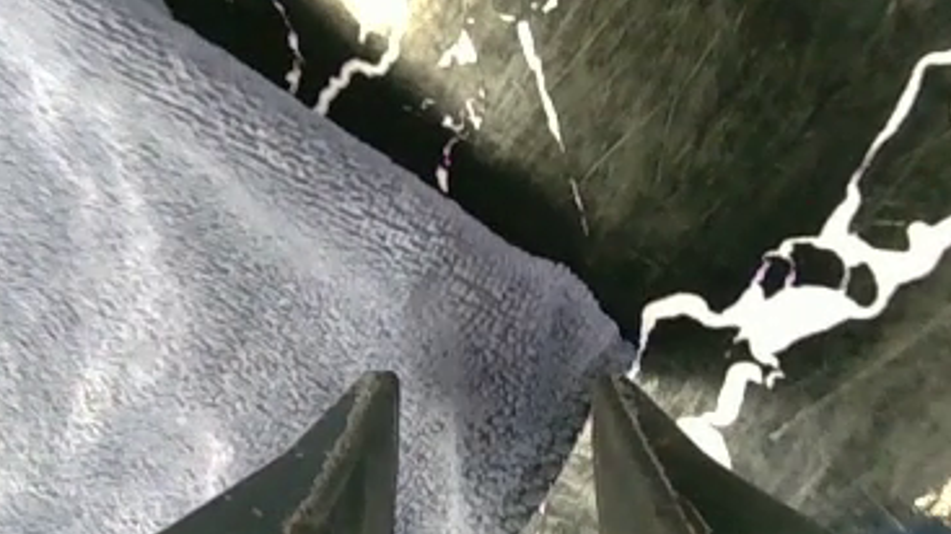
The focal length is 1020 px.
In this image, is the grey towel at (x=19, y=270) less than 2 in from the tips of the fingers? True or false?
false
